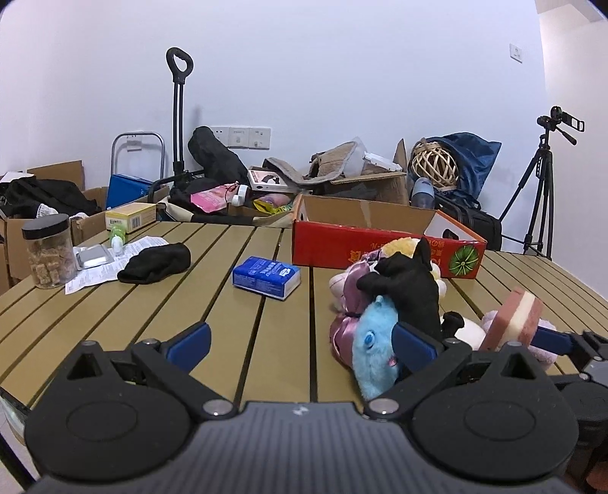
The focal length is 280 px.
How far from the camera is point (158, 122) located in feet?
3.45

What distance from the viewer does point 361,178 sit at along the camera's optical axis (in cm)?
70.7

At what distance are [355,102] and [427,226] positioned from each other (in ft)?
2.27

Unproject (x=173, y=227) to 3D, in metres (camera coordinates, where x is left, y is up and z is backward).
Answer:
(0.290, 0.059, -0.588)

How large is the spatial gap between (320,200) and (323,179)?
0.13m

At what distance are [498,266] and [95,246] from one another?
82.4 cm

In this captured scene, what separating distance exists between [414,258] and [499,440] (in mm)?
189

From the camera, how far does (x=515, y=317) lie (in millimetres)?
145

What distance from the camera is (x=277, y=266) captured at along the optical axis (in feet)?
1.22

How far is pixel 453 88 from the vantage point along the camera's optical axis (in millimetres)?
984

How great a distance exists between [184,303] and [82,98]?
1.47m

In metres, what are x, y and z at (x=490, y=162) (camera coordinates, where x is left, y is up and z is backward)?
(-0.737, 0.361, -0.895)

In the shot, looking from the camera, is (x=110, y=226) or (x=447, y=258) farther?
(x=110, y=226)

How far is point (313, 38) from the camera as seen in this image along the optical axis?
934 millimetres

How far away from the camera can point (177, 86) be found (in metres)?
0.80

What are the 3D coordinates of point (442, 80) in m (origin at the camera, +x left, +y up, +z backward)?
(-0.624, 0.773, -0.974)

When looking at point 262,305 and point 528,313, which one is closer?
point 528,313

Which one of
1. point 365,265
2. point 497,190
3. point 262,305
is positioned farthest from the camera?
point 497,190

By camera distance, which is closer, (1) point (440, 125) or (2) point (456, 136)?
(2) point (456, 136)

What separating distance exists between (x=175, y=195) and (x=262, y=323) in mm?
583

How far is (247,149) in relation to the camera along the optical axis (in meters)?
1.11

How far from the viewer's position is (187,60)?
79.6 cm

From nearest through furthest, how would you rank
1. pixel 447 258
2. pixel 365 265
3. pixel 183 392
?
pixel 183 392
pixel 365 265
pixel 447 258
